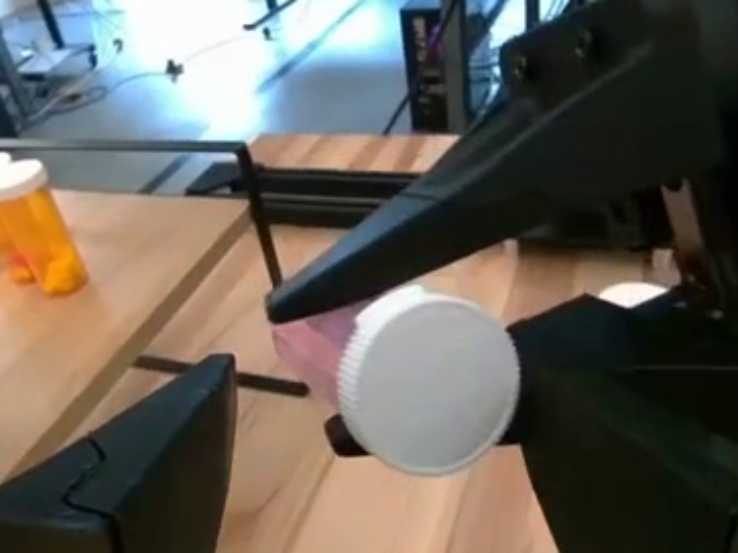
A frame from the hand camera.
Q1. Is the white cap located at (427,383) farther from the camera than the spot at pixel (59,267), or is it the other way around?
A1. The more distant is the spot at pixel (59,267).

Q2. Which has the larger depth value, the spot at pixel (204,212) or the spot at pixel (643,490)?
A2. The spot at pixel (204,212) lies farther out.

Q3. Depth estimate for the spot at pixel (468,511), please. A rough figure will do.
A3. Depth: 35 cm.

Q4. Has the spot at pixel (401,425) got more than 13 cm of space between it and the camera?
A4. no

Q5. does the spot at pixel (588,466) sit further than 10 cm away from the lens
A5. no

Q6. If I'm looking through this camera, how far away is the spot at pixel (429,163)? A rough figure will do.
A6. Roughly 67 cm from the viewpoint.

